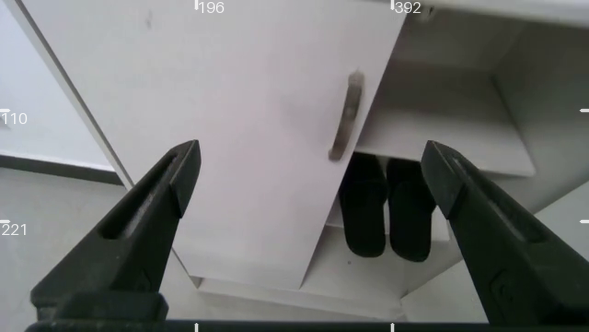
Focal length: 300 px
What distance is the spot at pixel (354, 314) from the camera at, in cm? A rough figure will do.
The distance from the camera to the spot at pixel (354, 314) is 58 centimetres.
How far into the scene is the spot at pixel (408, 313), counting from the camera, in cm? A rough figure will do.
Along the camera's viewing axis, the spot at pixel (408, 313) is 56 centimetres out.
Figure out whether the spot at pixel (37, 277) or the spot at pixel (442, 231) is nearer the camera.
In this photo, of the spot at pixel (442, 231) and the spot at pixel (37, 277), the one closer to the camera is the spot at pixel (442, 231).
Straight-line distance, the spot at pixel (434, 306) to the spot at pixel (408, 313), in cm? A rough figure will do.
As the crow flies, the spot at pixel (434, 306) to the spot at pixel (408, 313) is 8 centimetres.
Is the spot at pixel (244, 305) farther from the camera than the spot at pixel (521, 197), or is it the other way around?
In this photo, of the spot at pixel (244, 305) and the spot at pixel (521, 197), the more distant one is the spot at pixel (244, 305).
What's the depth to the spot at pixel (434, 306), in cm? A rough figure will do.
The camera is separated from the spot at pixel (434, 306) by 50 centimetres.
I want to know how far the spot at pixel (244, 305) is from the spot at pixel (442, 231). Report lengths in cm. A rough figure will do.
The 3D distance between the spot at pixel (244, 305) and the spot at pixel (442, 231) comes to 40 centimetres.
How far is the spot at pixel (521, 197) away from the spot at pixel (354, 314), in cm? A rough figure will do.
The spot at pixel (521, 197) and the spot at pixel (354, 314) are 38 centimetres apart.
